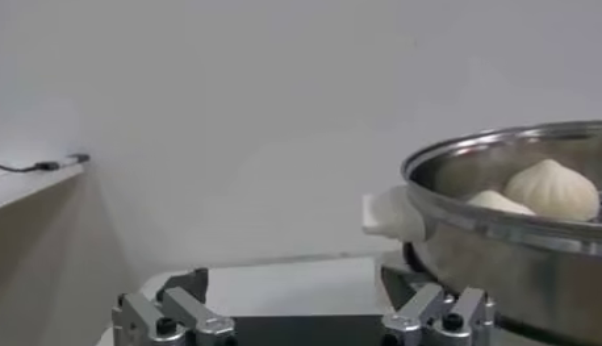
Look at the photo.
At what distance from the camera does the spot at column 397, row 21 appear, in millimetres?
About 621 millimetres
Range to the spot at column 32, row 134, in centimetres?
About 69 centimetres
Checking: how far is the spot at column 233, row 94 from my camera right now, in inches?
About 26 inches
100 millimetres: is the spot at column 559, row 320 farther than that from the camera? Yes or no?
Yes
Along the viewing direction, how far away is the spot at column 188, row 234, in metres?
About 0.72 metres
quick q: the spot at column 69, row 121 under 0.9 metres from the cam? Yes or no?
Yes
